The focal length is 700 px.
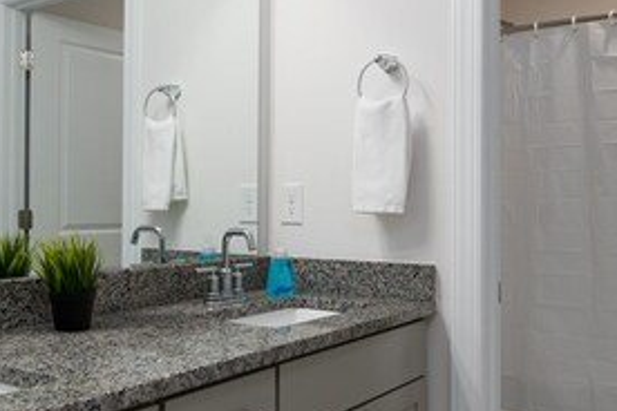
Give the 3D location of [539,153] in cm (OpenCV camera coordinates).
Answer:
(95, -22, 294)

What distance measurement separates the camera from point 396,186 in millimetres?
1867

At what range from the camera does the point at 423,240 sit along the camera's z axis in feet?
6.32

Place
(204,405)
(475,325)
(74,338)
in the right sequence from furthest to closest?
1. (475,325)
2. (74,338)
3. (204,405)

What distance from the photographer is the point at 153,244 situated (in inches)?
76.0

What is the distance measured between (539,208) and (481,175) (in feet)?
4.02

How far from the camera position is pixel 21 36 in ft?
5.07

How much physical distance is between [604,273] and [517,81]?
870 millimetres

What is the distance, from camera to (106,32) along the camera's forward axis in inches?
70.1

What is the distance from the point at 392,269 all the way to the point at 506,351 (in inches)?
50.8

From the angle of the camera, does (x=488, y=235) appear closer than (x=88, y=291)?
No

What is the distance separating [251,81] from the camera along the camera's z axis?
218 cm

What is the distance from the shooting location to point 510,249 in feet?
9.83

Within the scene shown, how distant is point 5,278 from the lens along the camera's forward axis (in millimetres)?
1480

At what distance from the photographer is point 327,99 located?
2.11 metres

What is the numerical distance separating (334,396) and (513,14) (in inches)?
103

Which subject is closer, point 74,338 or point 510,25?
point 74,338

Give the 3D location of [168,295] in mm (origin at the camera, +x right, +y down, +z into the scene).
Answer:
(-391, 252, 1913)

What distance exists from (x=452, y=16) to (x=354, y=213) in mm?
605

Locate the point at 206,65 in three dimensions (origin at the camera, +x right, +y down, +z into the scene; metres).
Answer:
(-0.31, -0.42, 2.10)

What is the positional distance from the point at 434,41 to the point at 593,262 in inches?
54.2

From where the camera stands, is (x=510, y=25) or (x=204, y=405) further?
(x=510, y=25)

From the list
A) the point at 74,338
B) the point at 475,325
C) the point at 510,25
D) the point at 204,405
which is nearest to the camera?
the point at 204,405
